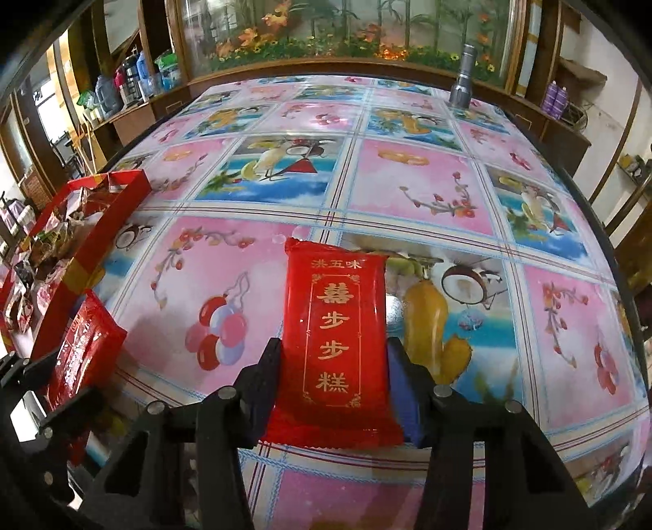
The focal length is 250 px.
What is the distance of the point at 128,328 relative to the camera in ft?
0.42

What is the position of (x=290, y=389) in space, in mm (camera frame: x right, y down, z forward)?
(-18, 46, 97)

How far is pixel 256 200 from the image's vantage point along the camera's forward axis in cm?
19.5

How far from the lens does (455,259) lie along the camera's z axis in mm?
159

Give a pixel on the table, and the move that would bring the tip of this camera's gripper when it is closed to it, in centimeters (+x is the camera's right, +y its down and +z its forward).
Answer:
(407, 187), offset (6.4, -11.7, 7.3)

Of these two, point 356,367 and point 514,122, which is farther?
point 514,122

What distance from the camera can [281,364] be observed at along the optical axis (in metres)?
0.10

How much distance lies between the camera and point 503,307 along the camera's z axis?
13.7cm

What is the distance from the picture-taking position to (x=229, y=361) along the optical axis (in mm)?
122

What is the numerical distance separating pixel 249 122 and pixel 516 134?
19.18 inches

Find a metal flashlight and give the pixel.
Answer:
[462,79]

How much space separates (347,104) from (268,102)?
0.488ft

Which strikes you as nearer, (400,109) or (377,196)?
(377,196)

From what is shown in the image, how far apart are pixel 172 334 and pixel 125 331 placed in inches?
1.67

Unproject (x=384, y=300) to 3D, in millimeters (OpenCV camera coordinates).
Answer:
(25, 10, 119)

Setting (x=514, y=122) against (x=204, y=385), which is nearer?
(x=204, y=385)

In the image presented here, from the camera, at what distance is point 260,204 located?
0.19 metres

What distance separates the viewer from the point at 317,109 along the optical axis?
31.8cm

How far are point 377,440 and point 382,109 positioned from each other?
16.34 inches
